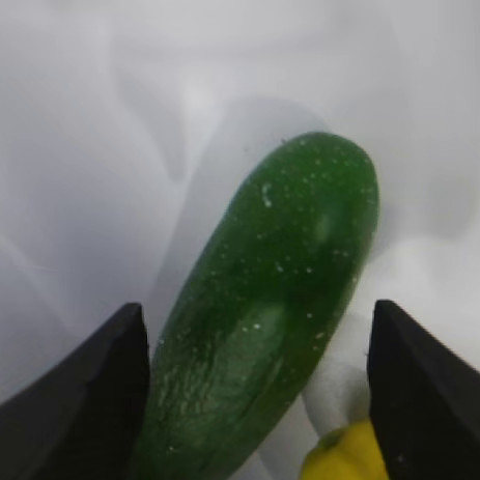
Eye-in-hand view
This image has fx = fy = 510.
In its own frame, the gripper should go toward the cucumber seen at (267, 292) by 0.003 m to the right and 0.012 m up.
